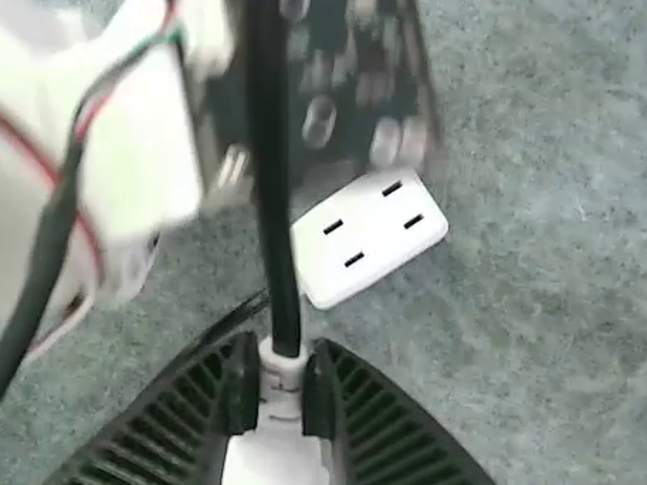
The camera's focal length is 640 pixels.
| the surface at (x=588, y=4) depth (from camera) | 0.218 metres |
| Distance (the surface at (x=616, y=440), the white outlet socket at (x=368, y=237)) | 0.105 metres |
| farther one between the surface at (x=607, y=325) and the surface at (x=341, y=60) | the surface at (x=607, y=325) |
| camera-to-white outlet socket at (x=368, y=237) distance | 0.196 metres |
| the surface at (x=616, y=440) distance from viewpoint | 0.207 metres |
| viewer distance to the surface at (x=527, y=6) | 0.219 metres |
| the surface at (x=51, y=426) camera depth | 0.221 metres |
